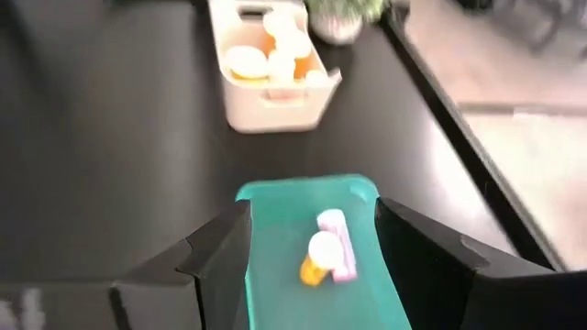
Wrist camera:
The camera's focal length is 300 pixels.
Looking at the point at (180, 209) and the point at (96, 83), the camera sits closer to the point at (180, 209).
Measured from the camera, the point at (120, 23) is 0.477 m away.
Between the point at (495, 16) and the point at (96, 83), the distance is 3.898 m.
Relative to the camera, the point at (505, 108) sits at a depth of 2.043 m.
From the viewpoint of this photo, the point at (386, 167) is 0.379 m away.
